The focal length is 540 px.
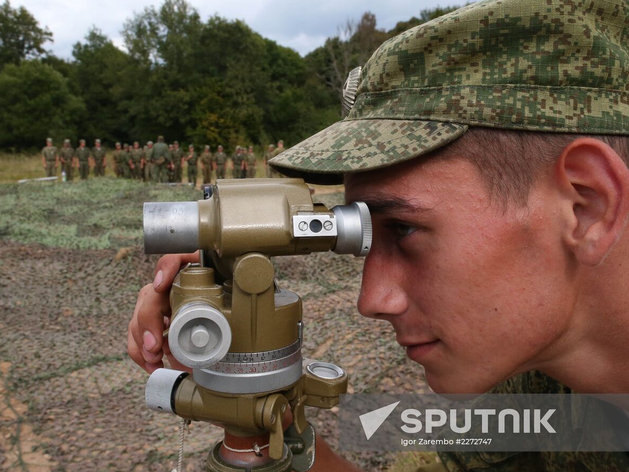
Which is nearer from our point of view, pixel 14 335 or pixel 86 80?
pixel 14 335

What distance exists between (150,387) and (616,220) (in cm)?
126

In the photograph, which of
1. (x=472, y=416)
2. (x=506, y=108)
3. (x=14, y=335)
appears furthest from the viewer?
(x=14, y=335)

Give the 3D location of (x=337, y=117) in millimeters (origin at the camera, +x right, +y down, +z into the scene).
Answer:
(1706, -8664, 39638)

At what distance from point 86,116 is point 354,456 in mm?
42770

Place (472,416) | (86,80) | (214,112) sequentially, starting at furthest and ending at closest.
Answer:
(86,80) > (214,112) > (472,416)

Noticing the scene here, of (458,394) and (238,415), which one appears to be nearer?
(238,415)

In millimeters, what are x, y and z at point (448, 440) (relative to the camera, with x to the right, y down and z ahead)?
(542, 828, 2182)

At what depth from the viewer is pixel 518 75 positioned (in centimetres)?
129

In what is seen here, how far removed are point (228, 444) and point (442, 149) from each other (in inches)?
37.7

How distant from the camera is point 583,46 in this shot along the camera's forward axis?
126 cm

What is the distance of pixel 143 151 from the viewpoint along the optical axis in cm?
2452

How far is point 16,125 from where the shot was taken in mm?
36903

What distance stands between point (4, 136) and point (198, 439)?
39818 millimetres

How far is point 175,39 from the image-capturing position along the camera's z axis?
121 feet

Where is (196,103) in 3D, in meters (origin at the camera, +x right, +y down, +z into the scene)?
(-7.73, -8.70, 35.89)

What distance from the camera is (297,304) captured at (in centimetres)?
139

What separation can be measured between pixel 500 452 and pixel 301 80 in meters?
46.6

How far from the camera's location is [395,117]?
54.5 inches

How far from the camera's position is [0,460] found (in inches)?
125

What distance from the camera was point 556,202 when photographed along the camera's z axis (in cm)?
131

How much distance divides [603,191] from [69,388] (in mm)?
4018

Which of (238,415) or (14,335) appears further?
(14,335)
